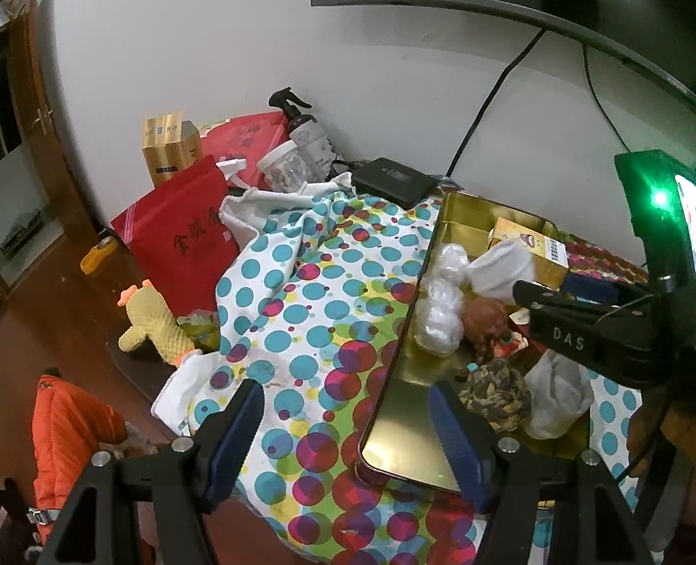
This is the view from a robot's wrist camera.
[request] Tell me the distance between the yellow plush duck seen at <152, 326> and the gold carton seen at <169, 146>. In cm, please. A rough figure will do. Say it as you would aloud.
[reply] Twenty-seven centimetres
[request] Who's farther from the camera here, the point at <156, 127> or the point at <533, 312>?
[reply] The point at <156, 127>
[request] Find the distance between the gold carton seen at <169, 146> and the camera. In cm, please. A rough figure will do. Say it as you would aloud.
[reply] Thirty-five centimetres
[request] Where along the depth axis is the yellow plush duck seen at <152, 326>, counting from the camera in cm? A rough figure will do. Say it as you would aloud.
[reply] Thirty-nine centimetres
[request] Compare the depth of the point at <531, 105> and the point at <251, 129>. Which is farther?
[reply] The point at <251, 129>
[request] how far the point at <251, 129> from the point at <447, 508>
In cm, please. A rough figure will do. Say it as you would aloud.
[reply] Fifty-nine centimetres
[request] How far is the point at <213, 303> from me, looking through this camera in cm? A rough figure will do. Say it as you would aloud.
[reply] Thirty-seven centimetres
